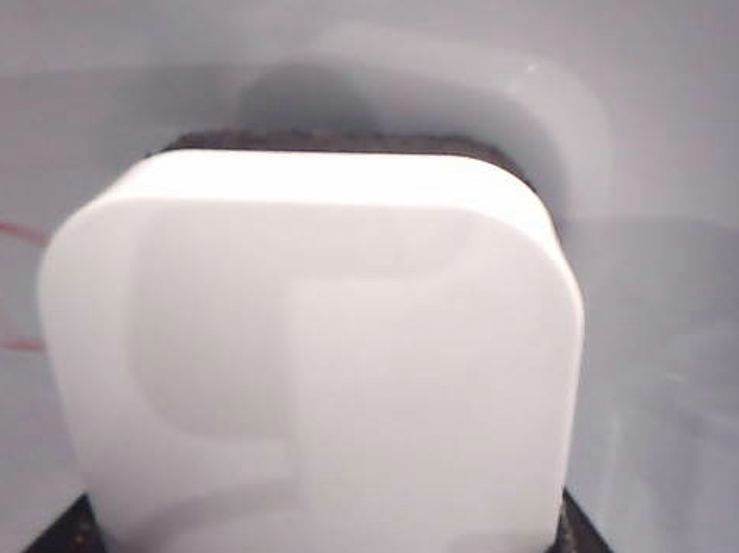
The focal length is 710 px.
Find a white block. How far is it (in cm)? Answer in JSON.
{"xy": [314, 391], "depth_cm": 8.0}
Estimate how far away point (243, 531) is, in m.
0.088
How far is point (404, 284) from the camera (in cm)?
7.4
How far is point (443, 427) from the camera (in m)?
0.082
